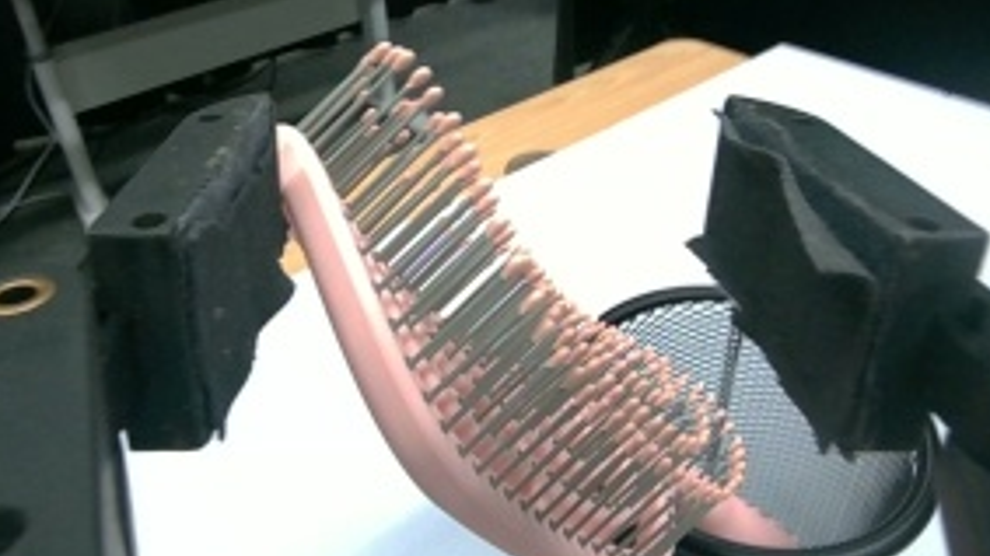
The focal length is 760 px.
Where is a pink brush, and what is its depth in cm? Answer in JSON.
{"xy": [575, 452], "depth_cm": 11.7}
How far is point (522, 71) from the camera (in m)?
2.040
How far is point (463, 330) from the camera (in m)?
0.095
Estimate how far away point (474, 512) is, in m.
0.104
